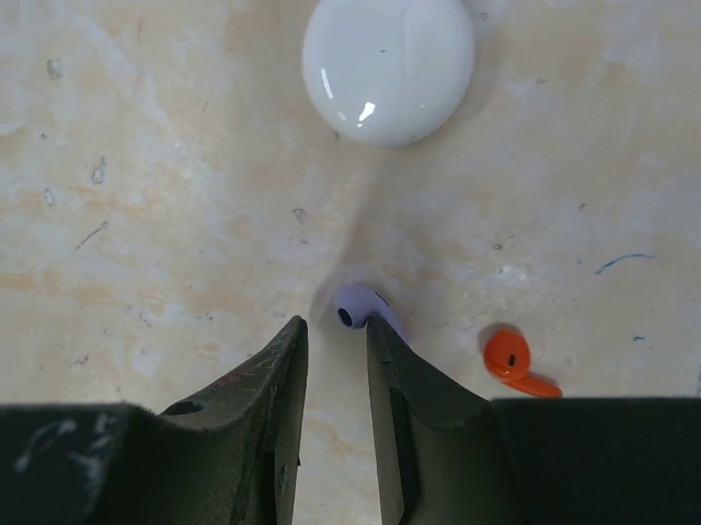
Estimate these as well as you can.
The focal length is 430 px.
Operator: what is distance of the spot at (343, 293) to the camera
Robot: 15.4 cm from the camera.
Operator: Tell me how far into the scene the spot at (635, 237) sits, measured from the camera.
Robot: Depth: 13.6 cm.
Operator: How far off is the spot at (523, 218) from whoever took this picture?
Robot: 14.0 cm, roughly.
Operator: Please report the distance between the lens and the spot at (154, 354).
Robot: 17.4 cm, roughly.
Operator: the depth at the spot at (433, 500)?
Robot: About 5.8 cm.
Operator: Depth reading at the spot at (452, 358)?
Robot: Around 15.4 cm.
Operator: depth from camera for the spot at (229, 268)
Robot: 16.0 cm, roughly.
